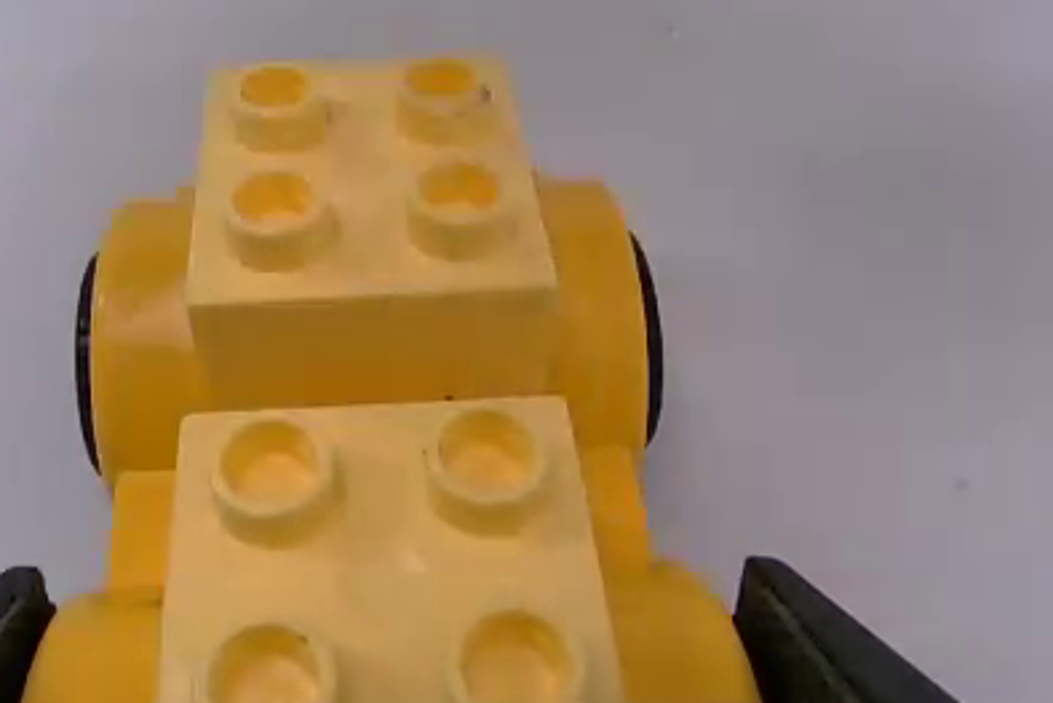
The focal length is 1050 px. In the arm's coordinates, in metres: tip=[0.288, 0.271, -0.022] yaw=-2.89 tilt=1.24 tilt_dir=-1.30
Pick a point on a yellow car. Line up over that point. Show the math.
Yellow car: at (367, 354)
Where the gripper would land: (401, 626)
Error right in the picture ~ -0.003 m
Error up in the picture ~ 0.018 m
Picture right, in the arm's axes = (cos(yaw), sin(yaw)) = (cos(-2.89), sin(-2.89)) = (-0.969, -0.249)
Picture up, in the arm's axes = (-sin(yaw), cos(yaw)) = (0.249, -0.969)
Move = error right * picture right + error up * picture up = -0.003 * (-0.969, -0.249) + 0.018 * (0.249, -0.969) = (0.007, -0.017) m
New position = tip + move = (0.288, 0.271) + (0.007, -0.017) = (0.295, 0.254) m
Distance to move = sqrt(0.007**2 + (-0.017)**2) = 0.018 m
Already lined up (within 0.02 m)? 0.018 < 0.02, so yes
